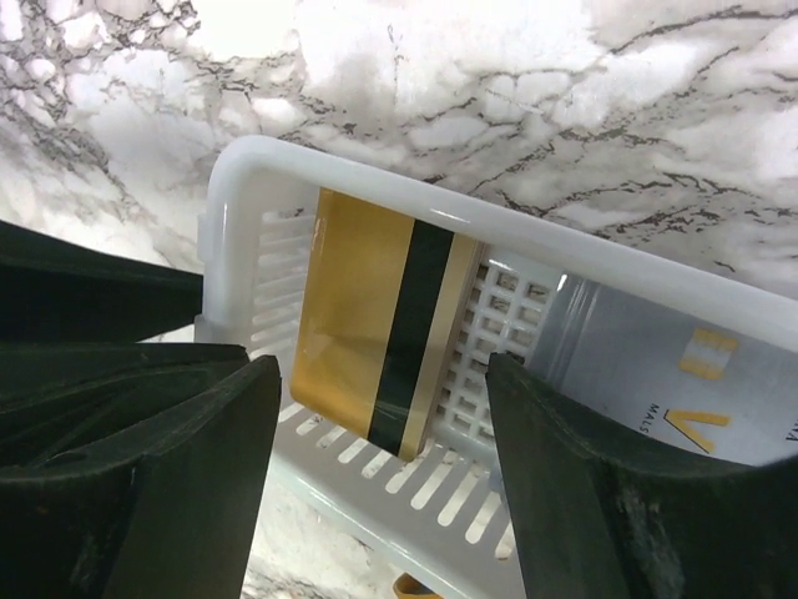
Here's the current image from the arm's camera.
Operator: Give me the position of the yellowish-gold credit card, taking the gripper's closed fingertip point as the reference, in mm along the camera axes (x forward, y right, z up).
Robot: [2, 2, 25]
